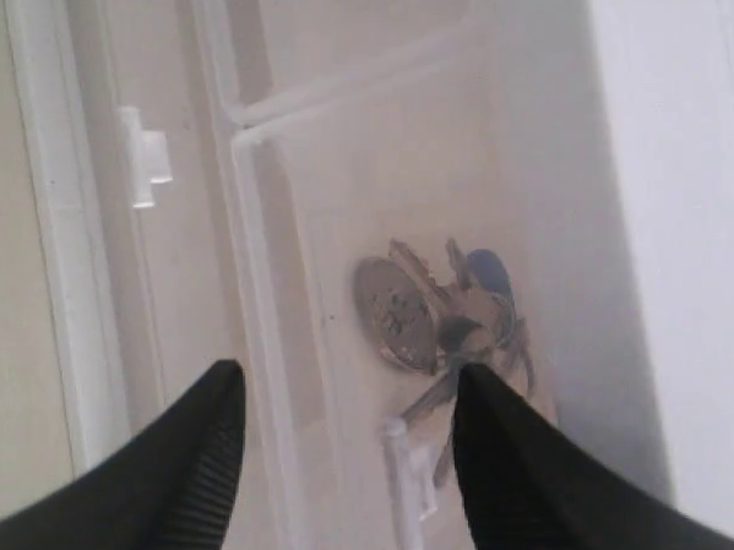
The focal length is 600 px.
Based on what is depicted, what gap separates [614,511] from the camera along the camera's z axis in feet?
0.234

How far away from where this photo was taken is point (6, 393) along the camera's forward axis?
24.1cm

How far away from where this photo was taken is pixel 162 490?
7.4cm

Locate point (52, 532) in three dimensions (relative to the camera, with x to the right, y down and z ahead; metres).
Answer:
(-0.032, 0.026, 0.064)

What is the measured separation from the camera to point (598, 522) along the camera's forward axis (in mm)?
69

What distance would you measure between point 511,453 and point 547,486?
1.1cm

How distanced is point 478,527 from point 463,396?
2.2 centimetres

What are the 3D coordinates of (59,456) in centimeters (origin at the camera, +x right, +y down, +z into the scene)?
(-12.6, 7.4, 25.4)

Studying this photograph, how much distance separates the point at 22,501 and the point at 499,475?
0.222m

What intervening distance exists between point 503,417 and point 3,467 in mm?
221

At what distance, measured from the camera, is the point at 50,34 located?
0.869ft

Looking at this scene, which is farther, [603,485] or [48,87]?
[48,87]

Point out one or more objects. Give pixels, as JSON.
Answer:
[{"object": "keys", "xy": [438, 317]}]

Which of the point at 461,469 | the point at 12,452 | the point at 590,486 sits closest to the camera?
the point at 590,486

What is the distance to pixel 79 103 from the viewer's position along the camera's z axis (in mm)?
274

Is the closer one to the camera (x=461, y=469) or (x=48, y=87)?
(x=461, y=469)

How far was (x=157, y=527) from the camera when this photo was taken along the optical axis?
6.7cm

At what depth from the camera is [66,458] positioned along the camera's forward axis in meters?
0.256
